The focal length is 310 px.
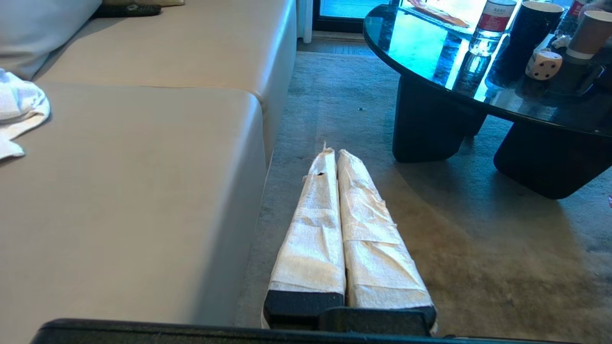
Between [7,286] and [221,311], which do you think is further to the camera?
[221,311]

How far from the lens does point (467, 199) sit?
100.3 centimetres

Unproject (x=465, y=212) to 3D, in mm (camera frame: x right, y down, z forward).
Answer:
(502, 113, 967)

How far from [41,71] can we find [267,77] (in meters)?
0.514

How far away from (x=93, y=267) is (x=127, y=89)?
16.71 inches

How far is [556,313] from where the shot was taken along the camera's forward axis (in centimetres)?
74.6

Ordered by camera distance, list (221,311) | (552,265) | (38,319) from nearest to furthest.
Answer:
(38,319) → (221,311) → (552,265)

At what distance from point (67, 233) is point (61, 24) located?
684 millimetres

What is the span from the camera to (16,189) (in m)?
0.405

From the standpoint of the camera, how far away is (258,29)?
2.849 ft

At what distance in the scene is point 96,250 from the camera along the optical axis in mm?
347

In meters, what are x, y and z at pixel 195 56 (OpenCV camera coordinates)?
(-0.266, -0.290, 0.739)

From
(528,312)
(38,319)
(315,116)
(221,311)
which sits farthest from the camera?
(315,116)

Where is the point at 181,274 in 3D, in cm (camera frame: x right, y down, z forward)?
(-13.7, 10.7, 33.6)

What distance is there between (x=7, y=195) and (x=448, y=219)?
99.5 centimetres

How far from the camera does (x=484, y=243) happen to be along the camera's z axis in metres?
0.884

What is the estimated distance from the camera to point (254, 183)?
623 millimetres

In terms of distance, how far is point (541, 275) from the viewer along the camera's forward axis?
815 mm

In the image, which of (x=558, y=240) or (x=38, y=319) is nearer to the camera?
(x=38, y=319)

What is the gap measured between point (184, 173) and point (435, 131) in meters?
0.844

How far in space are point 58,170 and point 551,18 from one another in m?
1.058

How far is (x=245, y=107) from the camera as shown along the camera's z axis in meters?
0.601

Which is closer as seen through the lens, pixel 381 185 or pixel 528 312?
pixel 528 312
